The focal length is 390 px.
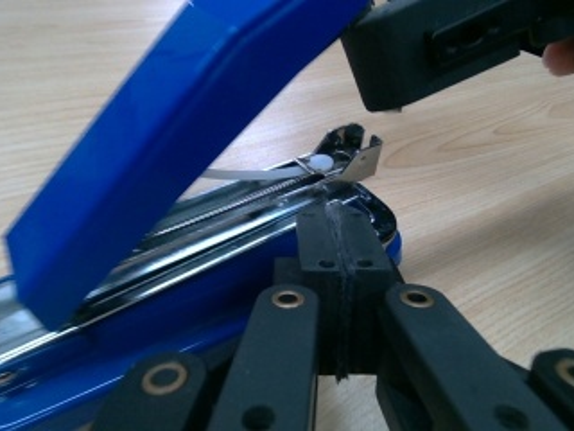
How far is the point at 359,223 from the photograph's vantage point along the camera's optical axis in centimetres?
8.8

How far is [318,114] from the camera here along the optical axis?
0.763ft

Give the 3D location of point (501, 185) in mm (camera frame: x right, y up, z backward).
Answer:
(105, 14, -189)

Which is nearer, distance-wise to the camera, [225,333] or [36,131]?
[225,333]

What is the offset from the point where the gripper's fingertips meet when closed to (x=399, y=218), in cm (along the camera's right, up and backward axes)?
(3.8, 0.6, -5.1)

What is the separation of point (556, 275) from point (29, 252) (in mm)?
169

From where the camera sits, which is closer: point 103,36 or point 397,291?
point 397,291

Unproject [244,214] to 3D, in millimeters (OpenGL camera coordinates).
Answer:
(-11, 0, -102)

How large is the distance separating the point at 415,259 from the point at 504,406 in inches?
4.06

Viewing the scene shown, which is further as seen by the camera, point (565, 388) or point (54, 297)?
point (54, 297)

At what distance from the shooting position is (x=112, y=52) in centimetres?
28.4

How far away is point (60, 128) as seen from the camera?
0.198m

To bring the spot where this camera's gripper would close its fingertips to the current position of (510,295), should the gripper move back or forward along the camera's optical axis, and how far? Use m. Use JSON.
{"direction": "forward", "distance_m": 0.023}

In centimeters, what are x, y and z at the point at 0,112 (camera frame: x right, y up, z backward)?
(-15.2, 5.5, -20.5)

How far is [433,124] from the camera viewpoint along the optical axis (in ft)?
0.764

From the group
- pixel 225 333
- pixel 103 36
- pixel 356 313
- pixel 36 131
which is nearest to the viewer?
pixel 356 313

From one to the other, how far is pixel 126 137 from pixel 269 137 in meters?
0.139

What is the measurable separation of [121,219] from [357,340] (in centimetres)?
5.2

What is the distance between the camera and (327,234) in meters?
0.086

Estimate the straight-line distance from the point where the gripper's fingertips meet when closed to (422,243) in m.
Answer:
0.059

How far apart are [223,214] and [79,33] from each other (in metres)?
0.286

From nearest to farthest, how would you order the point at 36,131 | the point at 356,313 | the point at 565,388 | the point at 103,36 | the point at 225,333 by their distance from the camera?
1. the point at 565,388
2. the point at 356,313
3. the point at 225,333
4. the point at 36,131
5. the point at 103,36

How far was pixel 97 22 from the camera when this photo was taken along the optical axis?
1.094 feet

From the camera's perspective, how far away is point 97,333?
94 mm

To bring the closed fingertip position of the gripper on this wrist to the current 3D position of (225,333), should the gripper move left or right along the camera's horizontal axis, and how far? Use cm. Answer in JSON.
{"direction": "left", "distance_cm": 2.5}

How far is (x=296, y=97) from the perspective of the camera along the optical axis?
0.248 m

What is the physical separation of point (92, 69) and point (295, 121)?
14.6 centimetres
